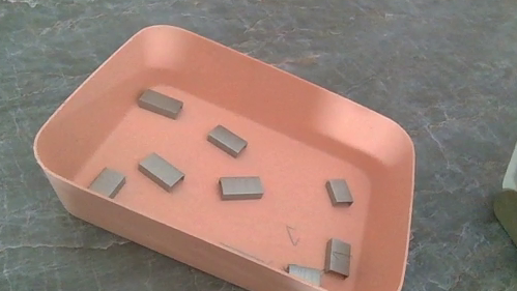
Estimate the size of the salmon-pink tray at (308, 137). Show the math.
Physical size ≈ 18.2 cm
Opposite edges: (68, 97), (408, 240)
Size in the image = √((408 - 68)² + (240 - 97)²) = 369 px
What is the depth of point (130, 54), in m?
0.238
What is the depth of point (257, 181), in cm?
24.6
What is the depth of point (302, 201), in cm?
25.4
